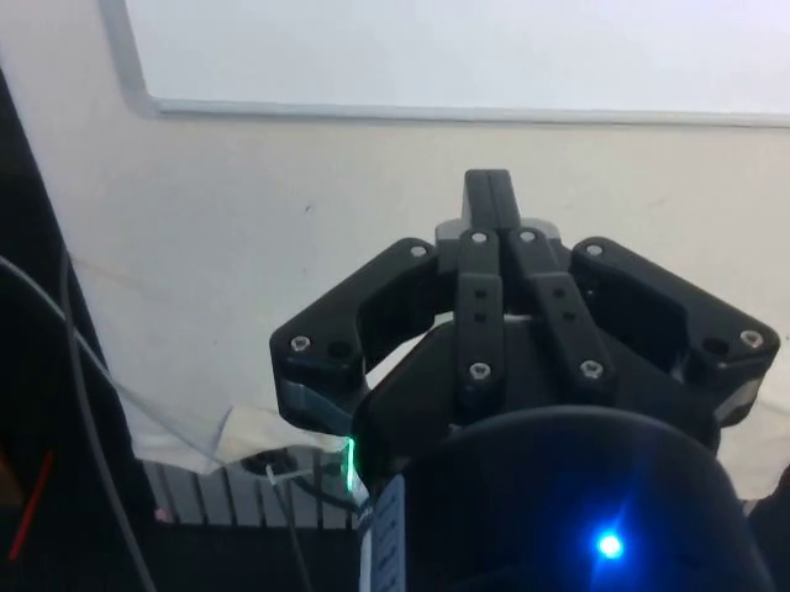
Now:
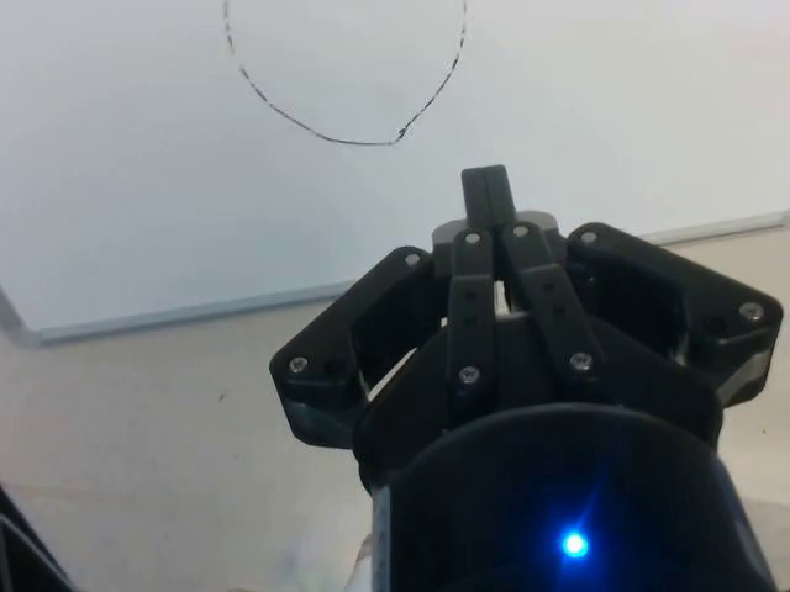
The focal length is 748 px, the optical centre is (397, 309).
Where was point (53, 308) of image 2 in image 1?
[178, 78]
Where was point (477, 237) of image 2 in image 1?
moved
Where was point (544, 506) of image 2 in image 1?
on the gripper
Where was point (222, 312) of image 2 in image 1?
[337, 116]
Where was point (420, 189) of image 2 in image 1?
[564, 22]
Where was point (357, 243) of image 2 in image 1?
[486, 68]
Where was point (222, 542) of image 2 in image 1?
[263, 357]
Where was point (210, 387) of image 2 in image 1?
[300, 195]
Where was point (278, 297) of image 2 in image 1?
[394, 111]
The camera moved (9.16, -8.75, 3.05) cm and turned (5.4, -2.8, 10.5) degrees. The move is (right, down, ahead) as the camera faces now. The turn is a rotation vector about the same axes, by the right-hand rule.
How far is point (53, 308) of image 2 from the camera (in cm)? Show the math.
In image 1: (178, 78)
Lens distortion: small
Corrected for the turn = (178, 78) rotated by (-5.4, 2.8, -10.5) degrees = (191, 194)
Parallax in x = 191 - 53 = 138 px
Pixels from centre = 191 - 397 = -206 px
Depth = (focal length * move right - pixels from centre * move ahead) / parallax = (748 * 9.16 - (-206) * 3.05) / 138 = (6851.68 - (-628.3)) / 138 = 7479.98 / 138 = 54.2 cm
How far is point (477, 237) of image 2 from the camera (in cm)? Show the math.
In image 1: it moved, so can't triangulate
Depth: about 18.0 cm
